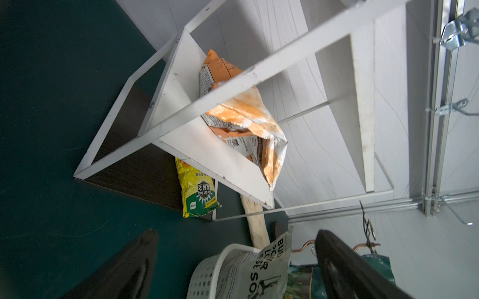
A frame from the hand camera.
<question>Tell me how much farther the gripper must advance to line up with the white perforated basket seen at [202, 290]. Report lengths in cm.</question>
<answer>9 centimetres</answer>
<question>The white perforated basket, left of the hand or right of it?</question>
<answer>Left</answer>
<question>Determine, in the wrist camera frame, whether the TCP must shift up or down to point straight at the white perforated basket.</question>
<answer>Down</answer>
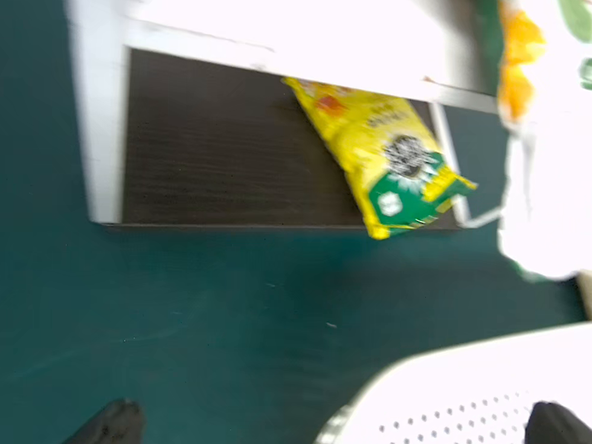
<question>Tell me how much farther the gripper must advance to line up with the small yellow-green bag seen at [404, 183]. Report lengths in cm.</question>
<answer>21 centimetres</answer>
<question>The small yellow-green bag, left of the hand or right of it?</question>
<answer>Right</answer>
